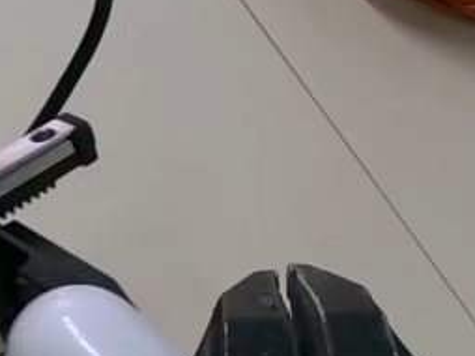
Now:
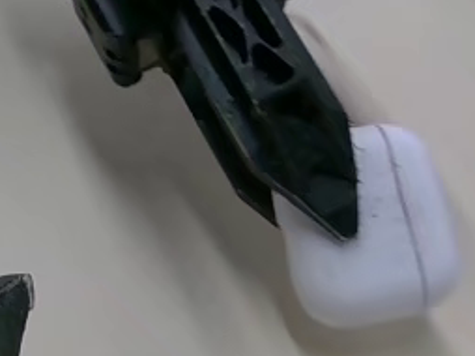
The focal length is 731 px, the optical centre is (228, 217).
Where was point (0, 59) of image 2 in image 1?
out of view
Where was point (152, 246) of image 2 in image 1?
out of view
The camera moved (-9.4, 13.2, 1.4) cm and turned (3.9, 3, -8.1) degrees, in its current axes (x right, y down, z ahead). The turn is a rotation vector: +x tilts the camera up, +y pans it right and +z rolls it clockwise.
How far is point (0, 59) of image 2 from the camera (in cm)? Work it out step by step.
Match in image 1: out of view, so can't triangulate
Estimated depth ≈ 29.3 cm
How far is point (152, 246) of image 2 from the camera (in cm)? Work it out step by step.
Match in image 1: out of view, so can't triangulate
Estimated depth ≈ 24.1 cm
